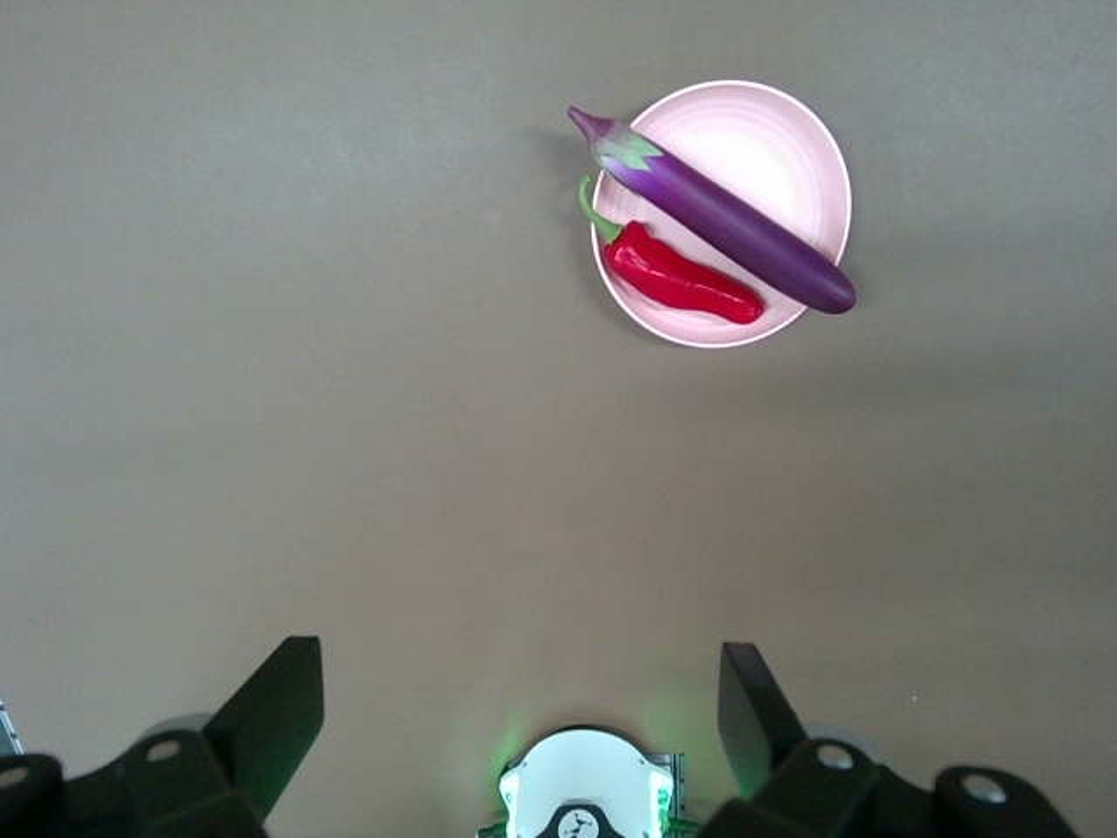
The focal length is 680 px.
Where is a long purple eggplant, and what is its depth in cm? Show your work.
Location: (770, 252)
Opposite edges: (577, 123), (851, 306)
Size in the image = sqrt((851 - 577)**2 + (306 - 123)**2) = 329 px
Physical size ~ 24.1 cm
Depth = focal length * physical size / size in the image = 680 * 24.1 / 329 = 49.8 cm
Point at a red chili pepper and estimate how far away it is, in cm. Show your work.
Location: (672, 280)
Opposite edges: (587, 216), (743, 324)
Size in the image = sqrt((743 - 587)**2 + (324 - 216)**2) = 190 px
Physical size ~ 15.1 cm
Depth = focal length * physical size / size in the image = 680 * 15.1 / 190 = 54.0 cm
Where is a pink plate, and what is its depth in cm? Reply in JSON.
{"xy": [746, 135], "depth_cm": 51.9}
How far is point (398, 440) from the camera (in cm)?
62.5
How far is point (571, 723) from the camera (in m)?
0.720
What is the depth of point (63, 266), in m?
0.585
